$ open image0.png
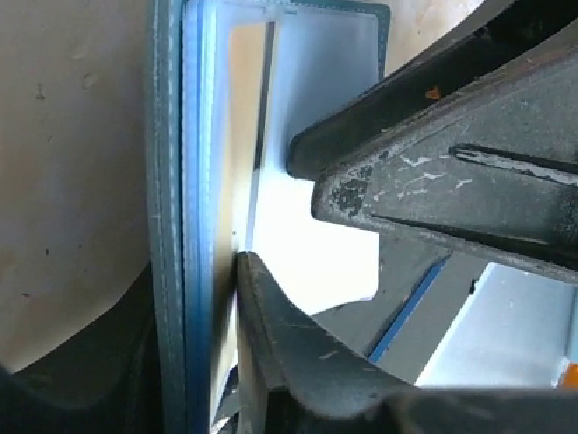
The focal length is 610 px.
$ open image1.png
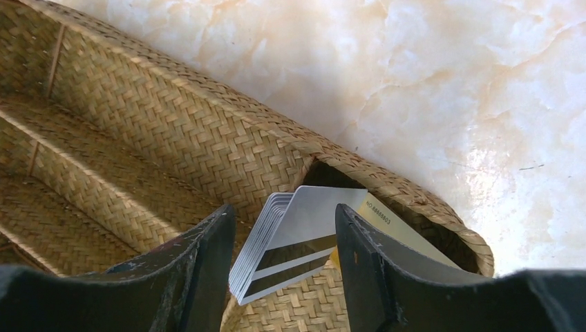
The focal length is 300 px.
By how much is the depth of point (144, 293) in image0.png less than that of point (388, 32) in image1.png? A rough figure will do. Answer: 8 cm
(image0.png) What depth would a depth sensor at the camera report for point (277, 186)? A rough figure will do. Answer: 18 cm
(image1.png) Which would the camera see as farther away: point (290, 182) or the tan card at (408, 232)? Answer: point (290, 182)
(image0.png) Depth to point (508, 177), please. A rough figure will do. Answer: 16 cm
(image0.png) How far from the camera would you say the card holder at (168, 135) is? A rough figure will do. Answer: 9 cm
